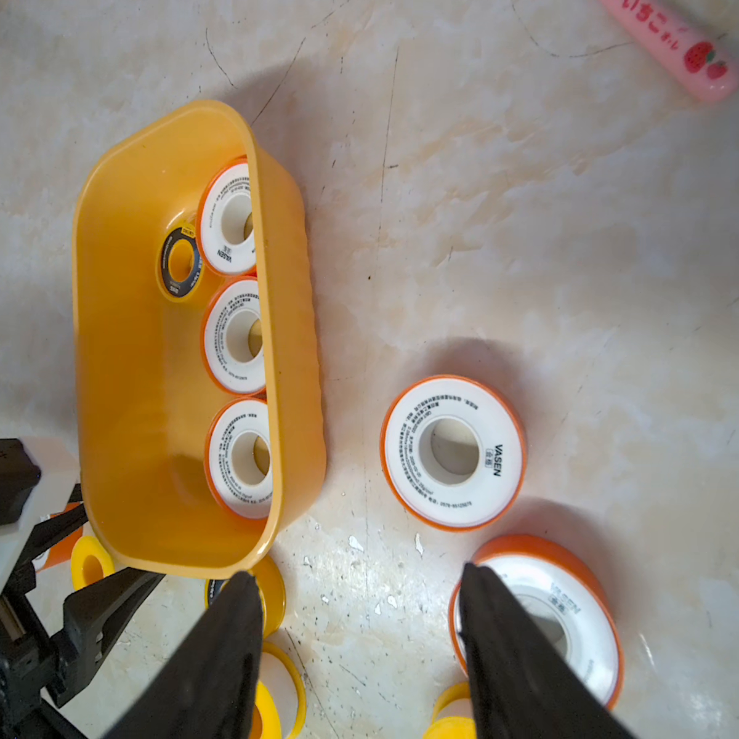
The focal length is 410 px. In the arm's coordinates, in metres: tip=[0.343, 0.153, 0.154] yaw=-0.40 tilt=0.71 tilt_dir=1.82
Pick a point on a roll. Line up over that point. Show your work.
Roll: pixel (451, 440)
Where the gripper would land: (475, 490)
Offset right in the image: about -0.018 m
Offset up in the image: about 0.020 m
Image right, in the arm's axes = (cos(yaw), sin(yaw)) = (cos(-0.40), sin(-0.40)) = (0.921, -0.389)
Image up, in the arm's axes = (-sin(yaw), cos(yaw)) = (0.389, 0.921)
Move = offset right * image right + offset up * image up = -0.018 * (0.921, -0.389) + 0.020 * (0.389, 0.921) = (-0.009, 0.025) m
Goal = tip + move = (0.343, 0.153) + (-0.009, 0.025) = (0.334, 0.178) m
Length of the move = sqrt((-0.009)^2 + 0.025^2) = 0.027 m
Lined up before moving (within 0.02 m)? 0.027 >= 0.02, so no
